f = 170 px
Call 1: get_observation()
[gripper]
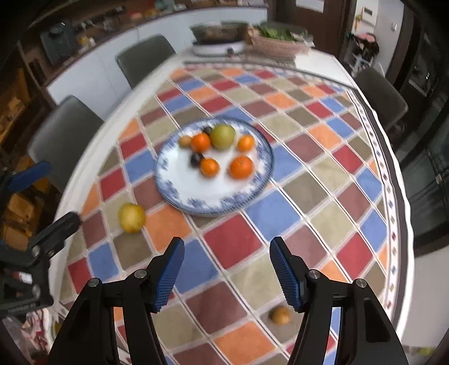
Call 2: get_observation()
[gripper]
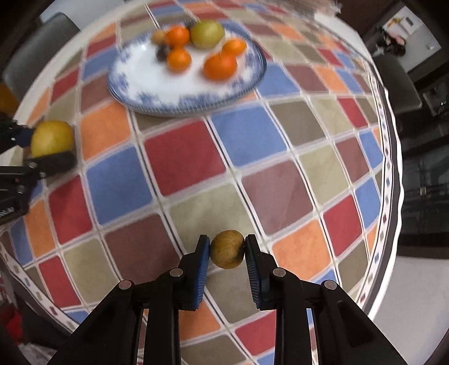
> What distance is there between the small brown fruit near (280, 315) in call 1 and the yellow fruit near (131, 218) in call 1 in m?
Close to 0.252m.
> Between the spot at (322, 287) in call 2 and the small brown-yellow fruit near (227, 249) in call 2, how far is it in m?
I'd say 0.062m.
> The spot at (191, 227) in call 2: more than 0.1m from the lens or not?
yes
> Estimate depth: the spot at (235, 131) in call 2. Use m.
That's 0.183m.
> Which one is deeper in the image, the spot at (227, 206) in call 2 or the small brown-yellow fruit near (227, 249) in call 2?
The spot at (227, 206) in call 2 is further.
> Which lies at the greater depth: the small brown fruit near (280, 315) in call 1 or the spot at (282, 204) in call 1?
My answer is the spot at (282, 204) in call 1.
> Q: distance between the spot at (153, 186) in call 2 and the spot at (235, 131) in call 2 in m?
Best guess: 0.105m.
